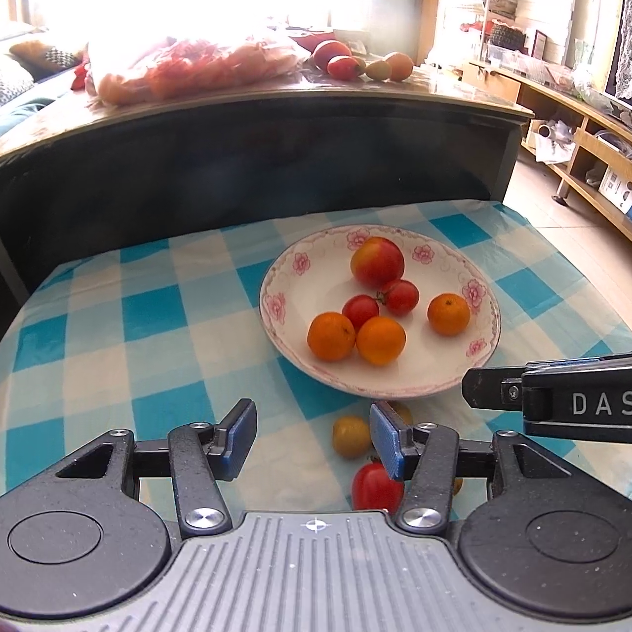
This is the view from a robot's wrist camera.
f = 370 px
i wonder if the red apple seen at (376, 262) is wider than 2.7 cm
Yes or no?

yes

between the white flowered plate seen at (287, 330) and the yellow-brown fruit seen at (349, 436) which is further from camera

the white flowered plate

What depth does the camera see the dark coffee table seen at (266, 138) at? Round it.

about 31 cm

